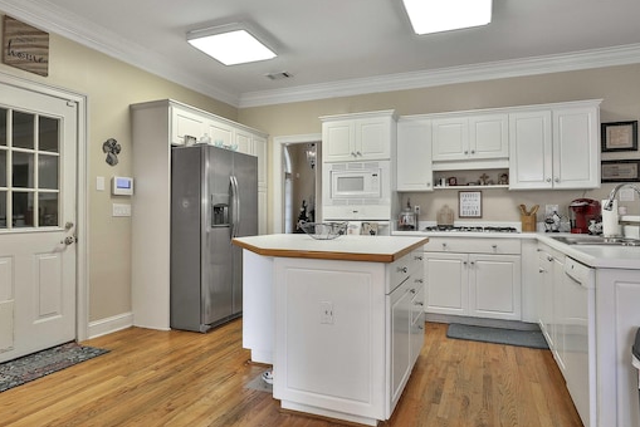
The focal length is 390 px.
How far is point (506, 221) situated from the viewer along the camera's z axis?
4.23 metres

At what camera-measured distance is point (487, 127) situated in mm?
4046

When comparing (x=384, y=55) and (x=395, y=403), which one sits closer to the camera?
(x=395, y=403)

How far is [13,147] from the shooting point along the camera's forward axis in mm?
2941

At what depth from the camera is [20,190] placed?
2.99 metres

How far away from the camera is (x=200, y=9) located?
3.14 meters

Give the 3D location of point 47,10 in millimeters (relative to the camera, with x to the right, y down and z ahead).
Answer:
(-2122, -1580, 3093)

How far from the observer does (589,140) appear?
369 centimetres

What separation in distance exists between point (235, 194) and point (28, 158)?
1.74 metres

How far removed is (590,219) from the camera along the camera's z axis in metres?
3.74

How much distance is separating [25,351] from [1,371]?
11.1 inches

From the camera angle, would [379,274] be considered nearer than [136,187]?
Yes

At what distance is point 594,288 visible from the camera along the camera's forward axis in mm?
1665

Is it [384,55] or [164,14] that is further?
[384,55]

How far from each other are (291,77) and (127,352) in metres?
3.38

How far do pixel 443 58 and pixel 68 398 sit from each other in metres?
4.26

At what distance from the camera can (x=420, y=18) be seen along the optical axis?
2953mm

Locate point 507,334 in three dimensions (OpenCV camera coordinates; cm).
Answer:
(172, 112, 350)

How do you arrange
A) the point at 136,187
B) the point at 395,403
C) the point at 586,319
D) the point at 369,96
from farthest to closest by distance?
the point at 369,96
the point at 136,187
the point at 395,403
the point at 586,319

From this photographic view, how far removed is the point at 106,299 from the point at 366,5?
341cm

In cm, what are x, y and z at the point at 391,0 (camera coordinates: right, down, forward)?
(55, -162, 297)

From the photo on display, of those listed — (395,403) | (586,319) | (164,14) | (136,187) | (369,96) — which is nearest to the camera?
(586,319)

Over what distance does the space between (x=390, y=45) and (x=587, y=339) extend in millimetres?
3059
